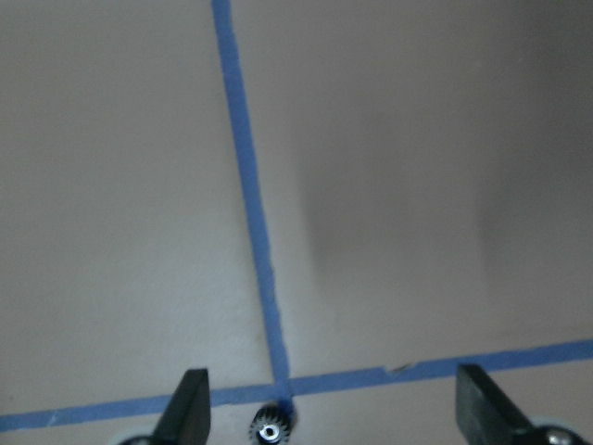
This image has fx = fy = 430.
**Question:** Is the small black bearing gear at [271, 425] still farther away than 10 centimeters along the line the tool tip is pointing? (Y/N)
**Answer:** N.

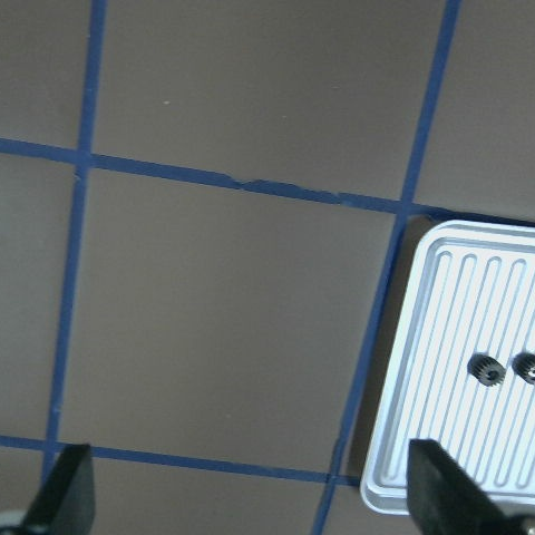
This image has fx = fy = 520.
**Question:** Is the small black bearing gear at [485, 367] still farther away than 50 centimeters along the line the tool tip is pointing? (Y/N)
**Answer:** N.

